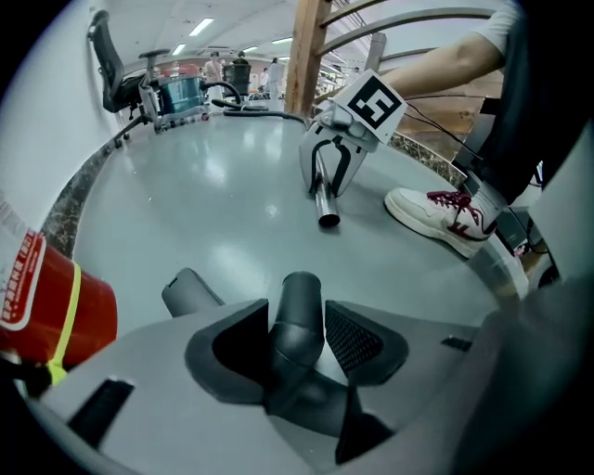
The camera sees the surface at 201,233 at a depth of 185 mm.
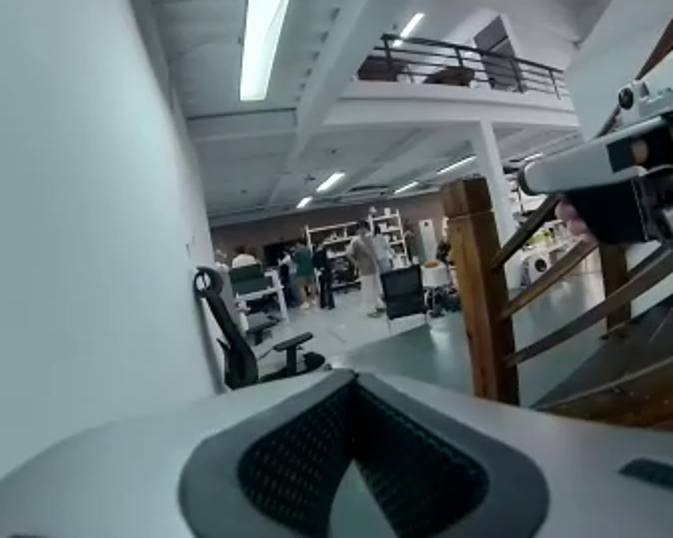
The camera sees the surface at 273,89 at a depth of 2451 mm.
